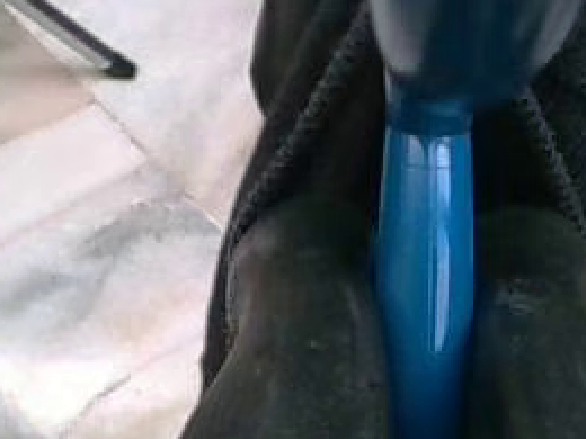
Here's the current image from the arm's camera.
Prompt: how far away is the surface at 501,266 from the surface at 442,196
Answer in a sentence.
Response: My estimate is 0.009 m.

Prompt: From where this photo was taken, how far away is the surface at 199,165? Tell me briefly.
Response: About 0.999 m from the camera.

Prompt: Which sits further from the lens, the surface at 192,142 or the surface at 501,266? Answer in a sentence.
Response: The surface at 192,142 is the farther one.

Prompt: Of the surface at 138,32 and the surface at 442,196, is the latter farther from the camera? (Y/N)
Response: N.

